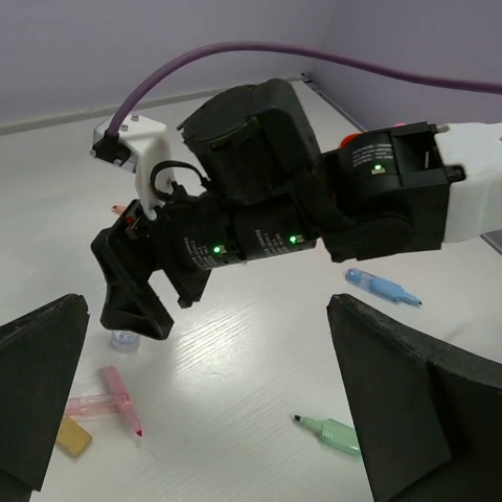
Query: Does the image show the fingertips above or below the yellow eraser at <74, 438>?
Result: Above
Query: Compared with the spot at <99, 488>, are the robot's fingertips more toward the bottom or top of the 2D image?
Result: Top
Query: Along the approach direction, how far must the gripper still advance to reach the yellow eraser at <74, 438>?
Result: 2.5 centimeters
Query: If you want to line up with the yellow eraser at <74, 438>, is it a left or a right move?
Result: Left
